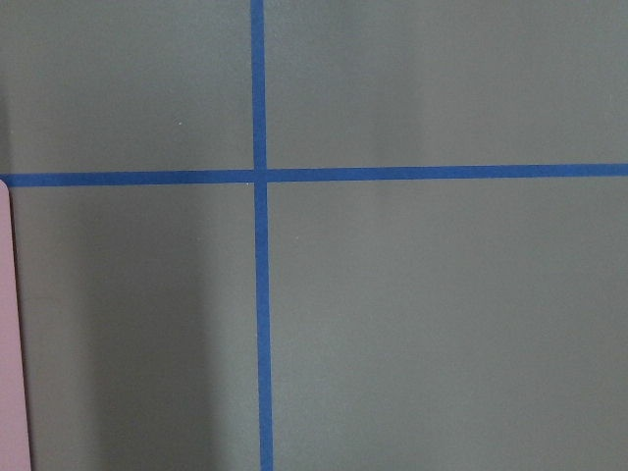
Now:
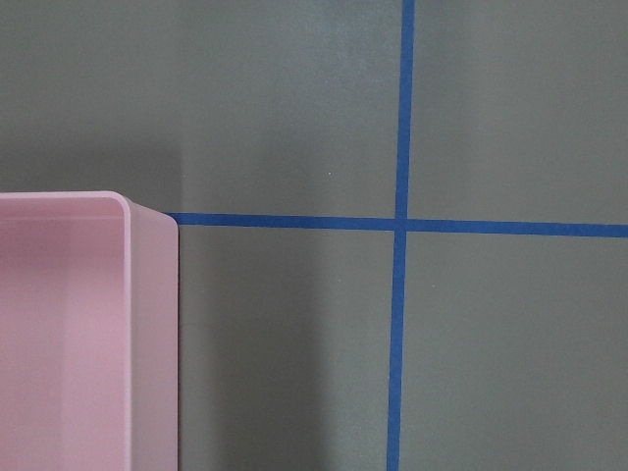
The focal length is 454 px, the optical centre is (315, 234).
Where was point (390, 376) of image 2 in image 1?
[257, 336]
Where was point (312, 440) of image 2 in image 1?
[178, 411]
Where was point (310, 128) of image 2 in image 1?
[155, 73]
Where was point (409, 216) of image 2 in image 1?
[269, 166]
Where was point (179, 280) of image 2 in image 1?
[14, 250]
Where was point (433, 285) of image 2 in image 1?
[297, 238]
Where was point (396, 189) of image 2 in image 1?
[254, 139]
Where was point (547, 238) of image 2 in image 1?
[408, 184]
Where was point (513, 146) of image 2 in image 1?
[371, 90]
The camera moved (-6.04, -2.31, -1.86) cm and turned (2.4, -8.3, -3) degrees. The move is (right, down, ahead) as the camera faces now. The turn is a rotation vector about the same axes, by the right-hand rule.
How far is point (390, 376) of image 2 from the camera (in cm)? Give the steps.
Same point in image 1: (257, 336)
Lens distortion: small
Without the rotation = (257, 336) rotated by (-2.4, 8.3, 3) degrees = (317, 354)
Parallax in x = 317 - 390 = -73 px
Pixels from centre = 317 - 315 = 2 px
Depth = (focal length * move right - pixels from centre * move ahead) / parallax = (454 * (-6.04) - 2 * (-1.86)) / (-73) = (-2742.16 - (-3.72)) / (-73) = -2738.44 / (-73) = 37.5 cm
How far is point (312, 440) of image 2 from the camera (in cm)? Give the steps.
Same point in image 1: (178, 411)
Lens distortion: small
Without the rotation = (178, 411) rotated by (-2.4, 8.3, 3) degrees = (236, 421)
Parallax in x = 236 - 312 = -76 px
Pixels from centre = 236 - 315 = -79 px
Depth = (focal length * move right - pixels from centre * move ahead) / parallax = (454 * (-6.04) - (-79) * (-1.86)) / (-76) = (-2742.16 - 146.94) / (-76) = -2889.1 / (-76) = 38.0 cm
